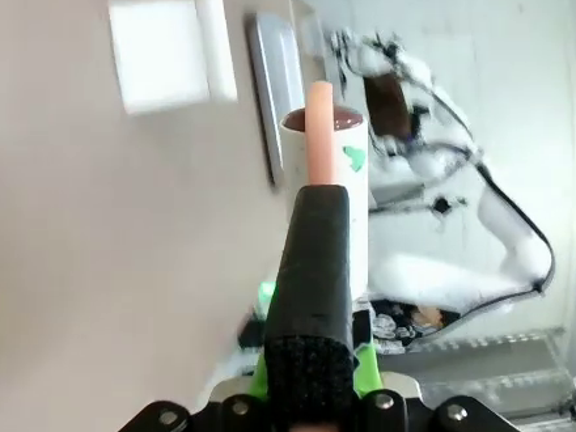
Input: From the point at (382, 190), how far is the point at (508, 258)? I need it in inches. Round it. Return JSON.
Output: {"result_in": 62}
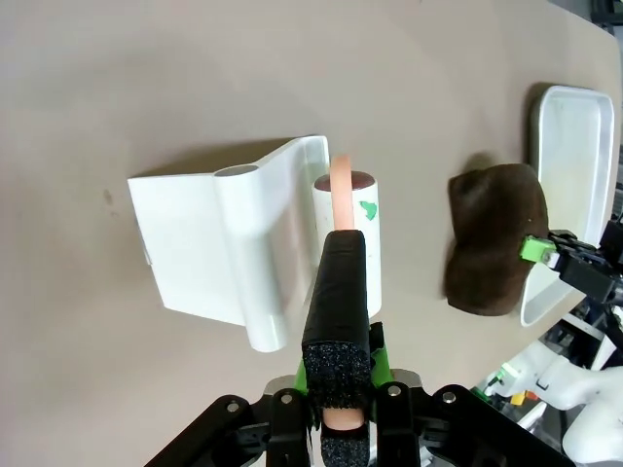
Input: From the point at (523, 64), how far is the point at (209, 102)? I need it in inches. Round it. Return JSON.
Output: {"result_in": 14}
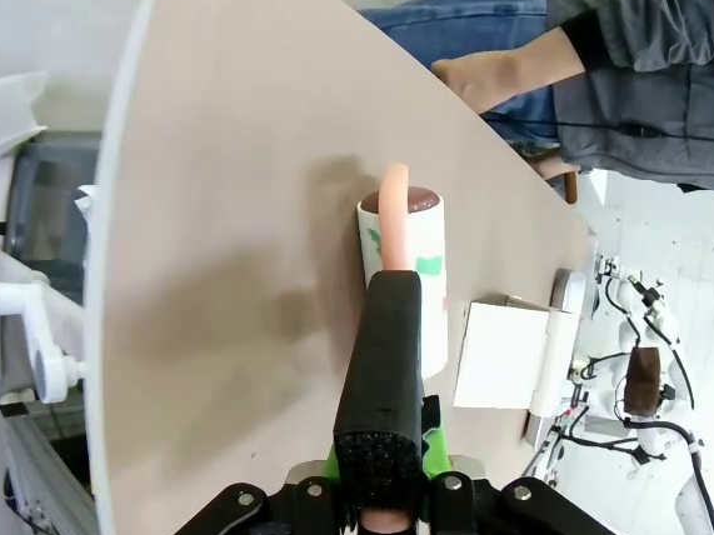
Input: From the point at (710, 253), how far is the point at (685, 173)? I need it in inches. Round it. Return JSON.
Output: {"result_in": 129}
